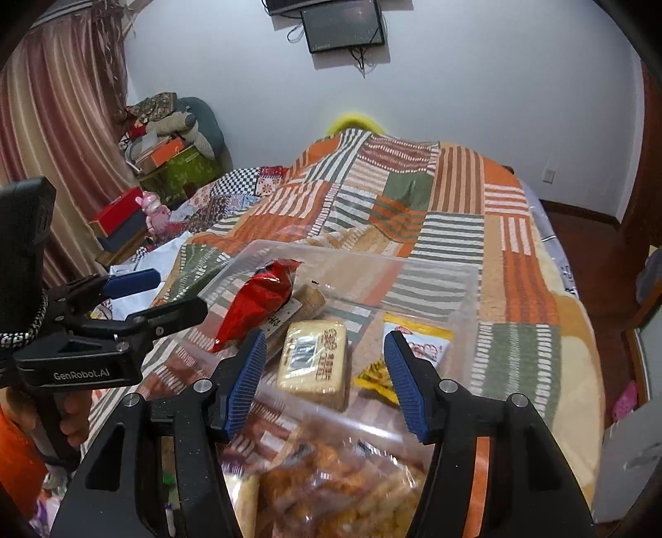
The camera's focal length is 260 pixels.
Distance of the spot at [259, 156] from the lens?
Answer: It's roughly 61.1 in from the lens.
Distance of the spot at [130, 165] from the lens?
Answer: It's roughly 50.0 in from the lens.
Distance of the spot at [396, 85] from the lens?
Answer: It's roughly 40.7 in from the lens.
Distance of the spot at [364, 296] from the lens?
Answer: It's roughly 11.5 in from the lens.
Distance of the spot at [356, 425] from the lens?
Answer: It's roughly 7.2 in from the lens.
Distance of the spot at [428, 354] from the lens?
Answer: It's roughly 7.8 in from the lens.
